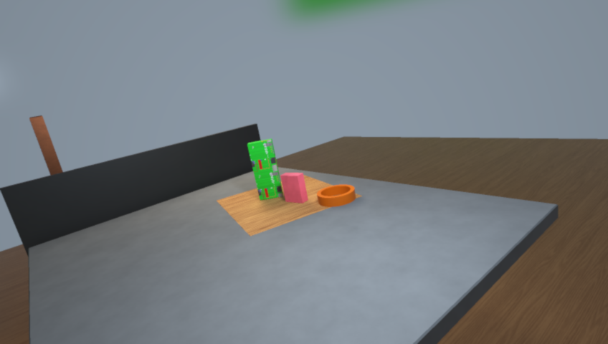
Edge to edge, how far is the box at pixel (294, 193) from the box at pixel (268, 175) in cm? around 4 cm
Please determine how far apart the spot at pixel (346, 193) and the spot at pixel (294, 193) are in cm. around 15 cm
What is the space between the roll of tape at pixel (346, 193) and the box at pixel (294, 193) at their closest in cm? around 3 cm
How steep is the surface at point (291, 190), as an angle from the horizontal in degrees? around 90 degrees
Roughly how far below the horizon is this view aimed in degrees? around 14 degrees
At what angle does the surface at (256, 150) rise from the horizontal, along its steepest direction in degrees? around 90 degrees
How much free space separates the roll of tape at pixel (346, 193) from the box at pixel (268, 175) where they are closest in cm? around 13 cm
